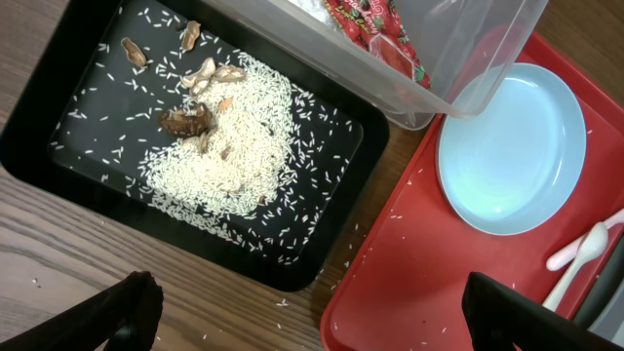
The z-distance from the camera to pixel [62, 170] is 27.4 cm.
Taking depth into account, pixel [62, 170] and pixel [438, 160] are 35.6 cm apart.
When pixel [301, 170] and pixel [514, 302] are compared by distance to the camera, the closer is pixel [514, 302].
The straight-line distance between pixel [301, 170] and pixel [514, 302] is 25.3 cm.
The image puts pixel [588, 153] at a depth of 38.4 cm.
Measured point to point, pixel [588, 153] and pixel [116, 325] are 49.8 cm apart.
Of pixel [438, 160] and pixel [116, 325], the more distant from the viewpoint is pixel [438, 160].
